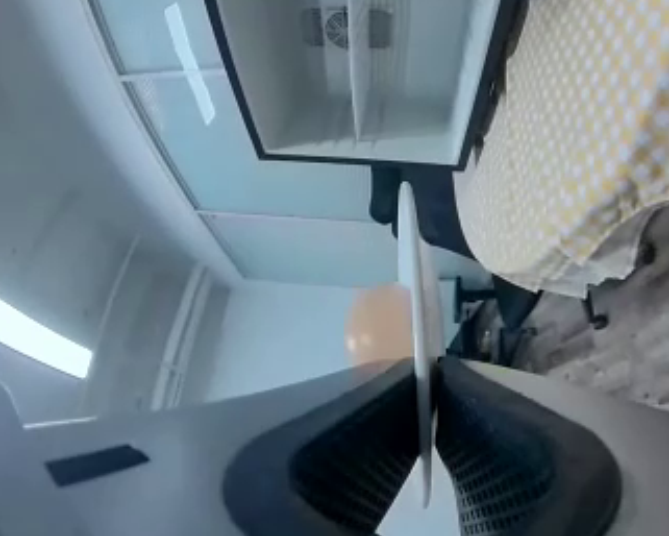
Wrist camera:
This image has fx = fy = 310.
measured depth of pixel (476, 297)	51.5in
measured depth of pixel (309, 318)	122.6in
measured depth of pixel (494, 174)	18.5in
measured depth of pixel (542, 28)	10.0in
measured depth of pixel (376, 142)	25.0in
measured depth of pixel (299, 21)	22.2in
